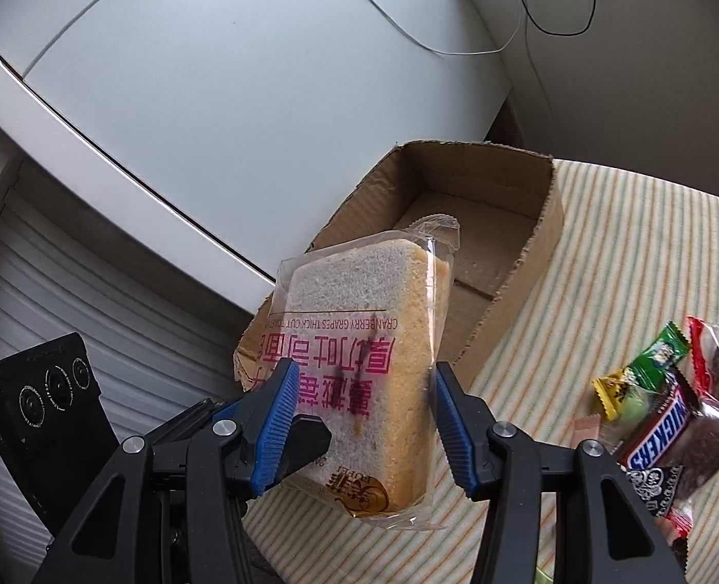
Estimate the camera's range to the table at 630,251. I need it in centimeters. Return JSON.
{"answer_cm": 15.9}

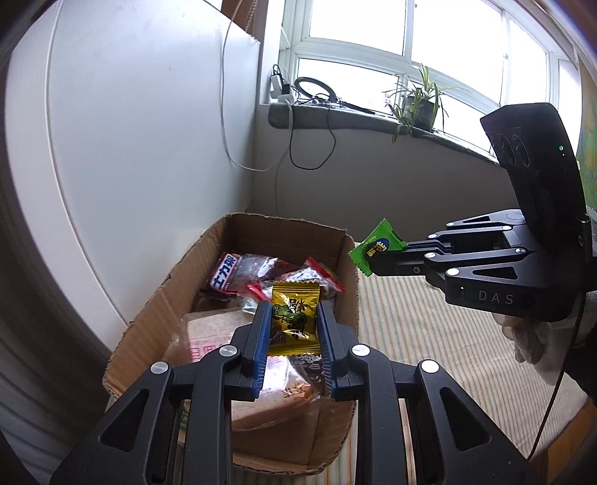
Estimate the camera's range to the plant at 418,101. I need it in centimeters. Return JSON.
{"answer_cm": 52.0}

